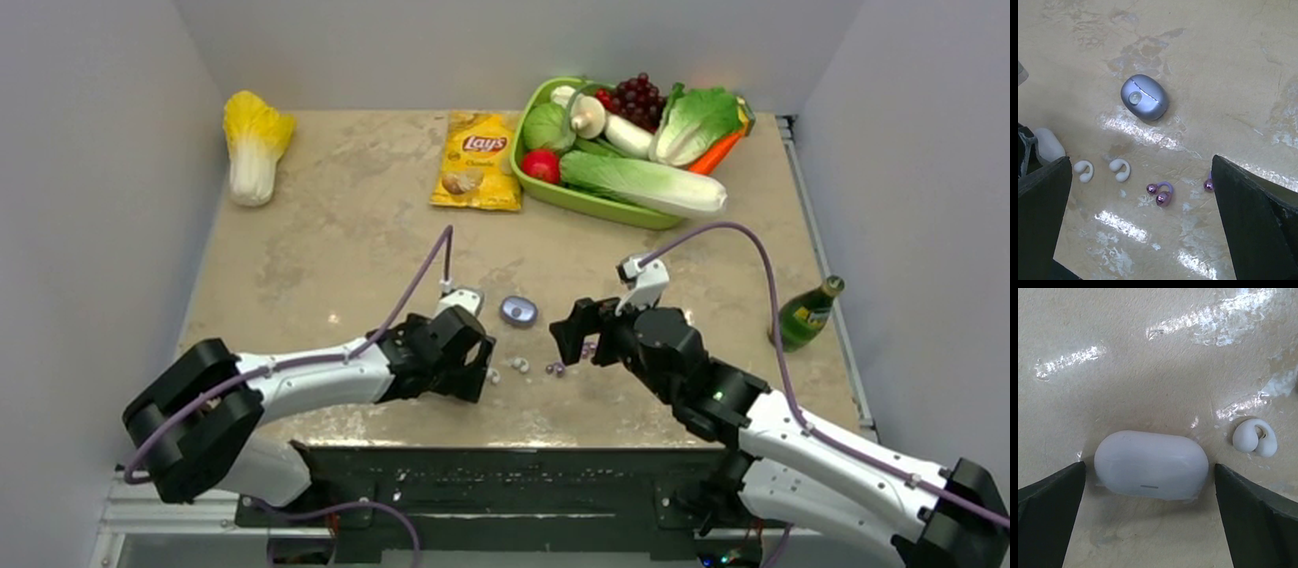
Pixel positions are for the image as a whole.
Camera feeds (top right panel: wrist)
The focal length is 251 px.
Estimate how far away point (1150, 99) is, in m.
0.291
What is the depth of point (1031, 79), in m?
0.404
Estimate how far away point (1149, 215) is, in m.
0.281
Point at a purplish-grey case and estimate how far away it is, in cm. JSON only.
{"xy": [1144, 97], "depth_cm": 29.3}
